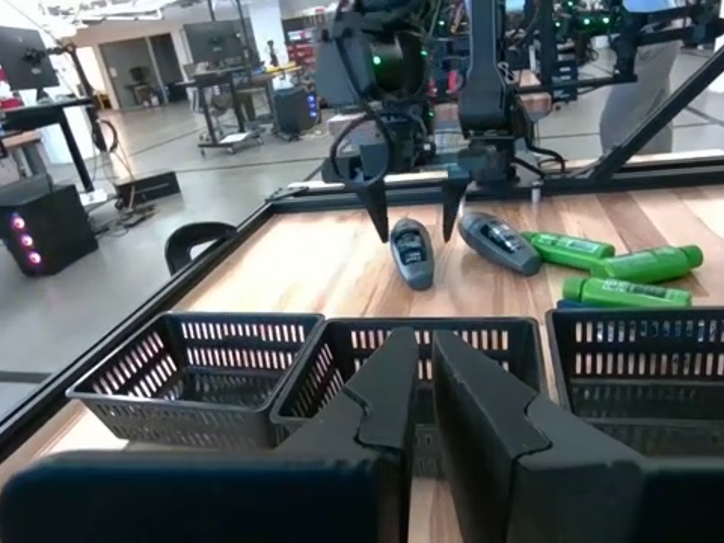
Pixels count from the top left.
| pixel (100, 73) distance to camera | 442.6 centimeters |
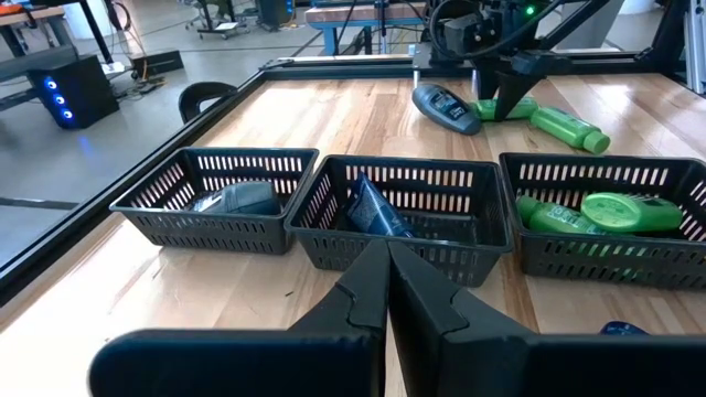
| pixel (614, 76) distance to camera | 63.4 centimeters |
